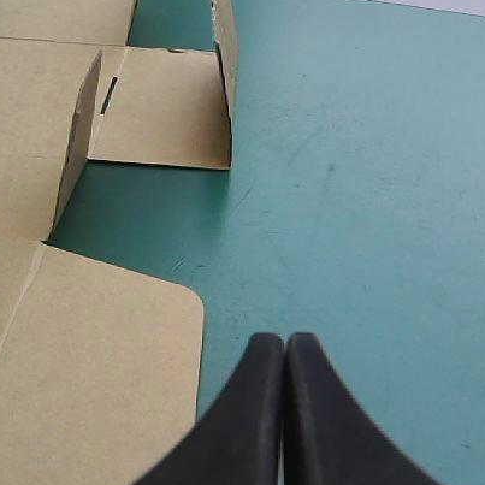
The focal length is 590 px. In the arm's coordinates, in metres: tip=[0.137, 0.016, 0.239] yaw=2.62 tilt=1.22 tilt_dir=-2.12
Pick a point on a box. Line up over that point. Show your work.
Box: pixel (110, 355)
Spot straight below the gripper: below the image
Error right in the image: about -0.078 m
Error up in the image: about 0.117 m
Image right, in the arm's axes = (cos(yaw), sin(yaw)) = (cos(2.62), sin(2.62)) = (-0.867, 0.498)
Image up, in the arm's axes = (-sin(yaw), cos(yaw)) = (-0.498, -0.867)
Move = error right * image right + error up * image up = -0.078 * (-0.867, 0.498) + 0.117 * (-0.498, -0.867) = (0.009, -0.140) m
New position = tip + move = (0.137, 0.016) + (0.009, -0.140) = (0.146, -0.124) m
Length of the move = sqrt(0.009^2 + (-0.140)^2) = 0.140 m
Lined up already (within 0.02 m)? 0.140 >= 0.02, so no
